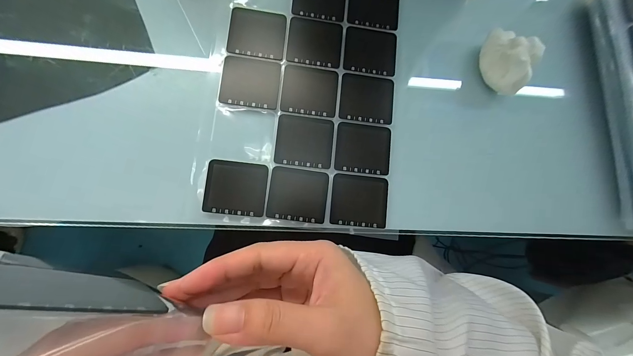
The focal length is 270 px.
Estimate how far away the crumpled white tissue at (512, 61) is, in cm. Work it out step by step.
Opposite edges: (531, 36), (499, 94)
Physical size ≈ 6.8 cm
Size in the image = √((531 - 499)² + (94 - 36)²) = 66 px
Depth = focal length × physical size / size in the image = 270 × 6.8 / 66 = 27.8 cm
